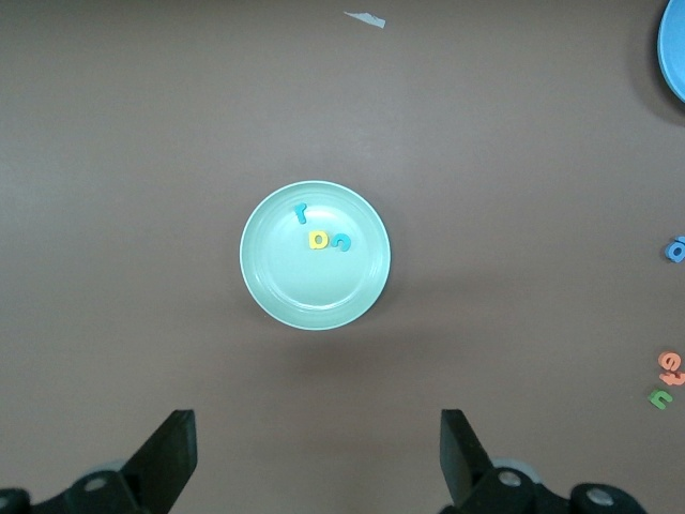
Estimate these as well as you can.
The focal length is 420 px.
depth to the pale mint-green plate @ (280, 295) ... 56.9 cm.
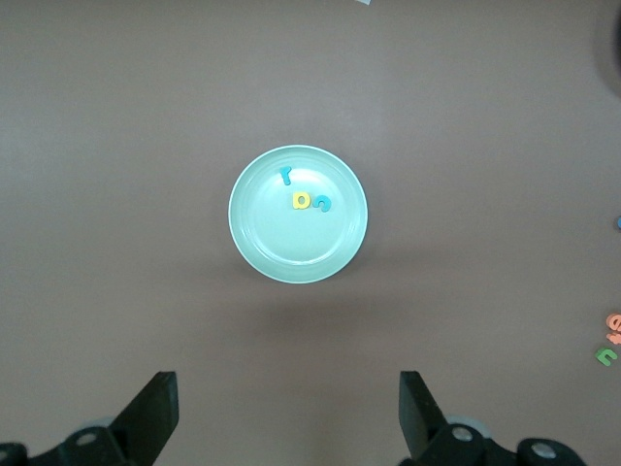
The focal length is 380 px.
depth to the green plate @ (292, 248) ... 56.1 cm.
